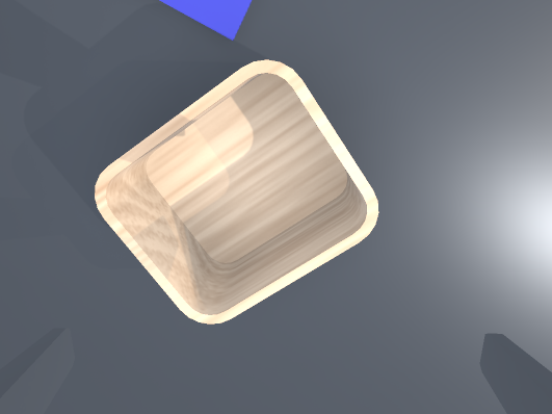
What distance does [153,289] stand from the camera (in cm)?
22.4

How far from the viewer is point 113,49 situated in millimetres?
186

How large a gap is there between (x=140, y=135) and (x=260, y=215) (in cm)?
7.1

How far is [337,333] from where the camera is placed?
0.231 meters

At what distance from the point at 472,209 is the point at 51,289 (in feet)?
0.747

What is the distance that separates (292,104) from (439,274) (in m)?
0.118

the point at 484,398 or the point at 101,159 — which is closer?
the point at 101,159

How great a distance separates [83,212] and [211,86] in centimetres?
9.4

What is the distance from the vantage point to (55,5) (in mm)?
180

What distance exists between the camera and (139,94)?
0.629 feet

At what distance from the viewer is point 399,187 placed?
0.671 feet

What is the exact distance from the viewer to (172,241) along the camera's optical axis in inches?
7.33

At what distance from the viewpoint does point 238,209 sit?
20.6 centimetres

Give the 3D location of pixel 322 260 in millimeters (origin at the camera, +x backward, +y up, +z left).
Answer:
(-161, -21, -18)

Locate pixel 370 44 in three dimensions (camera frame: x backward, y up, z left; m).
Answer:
(-0.184, 0.073, -0.043)

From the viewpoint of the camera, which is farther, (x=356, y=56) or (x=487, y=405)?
(x=487, y=405)
